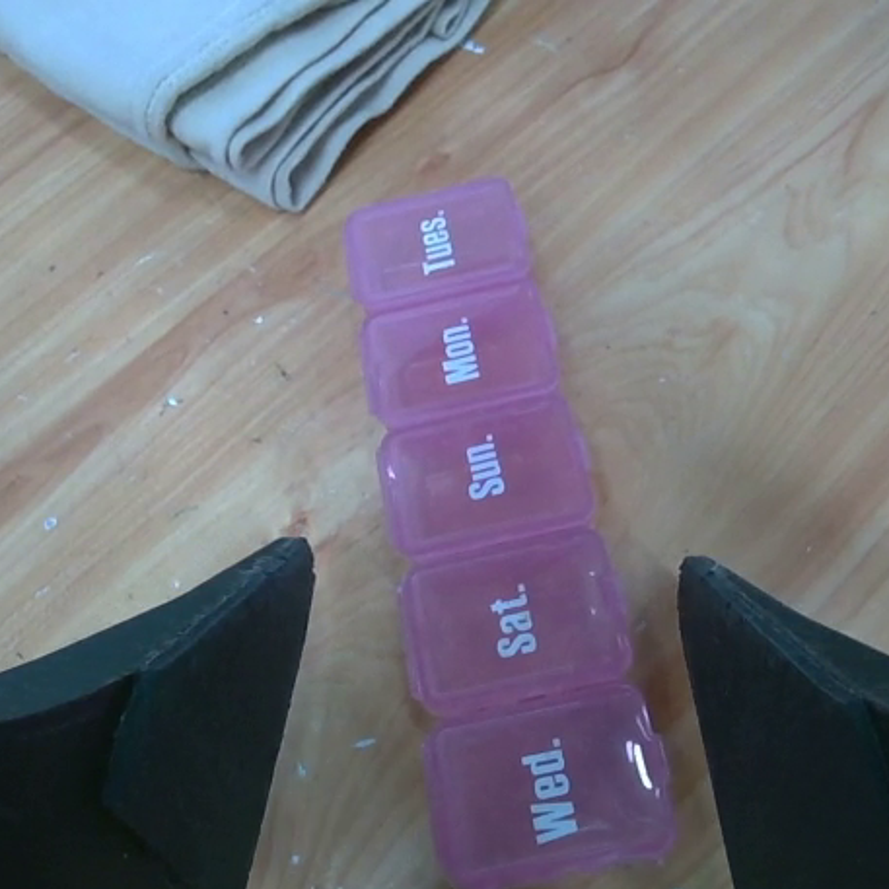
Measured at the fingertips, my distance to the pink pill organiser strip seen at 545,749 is 3.7 cm.
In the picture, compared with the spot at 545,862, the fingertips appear higher.
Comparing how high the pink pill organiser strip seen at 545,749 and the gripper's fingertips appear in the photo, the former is lower.
